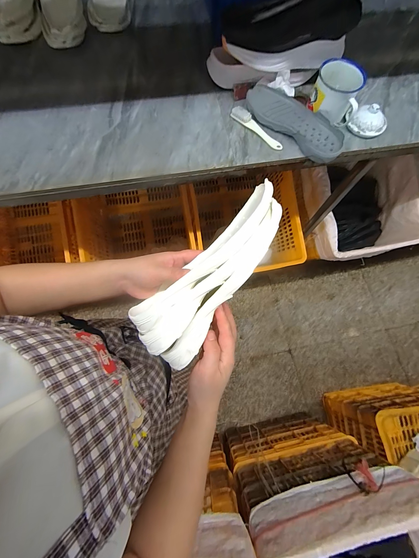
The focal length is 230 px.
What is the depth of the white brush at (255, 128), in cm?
57.8
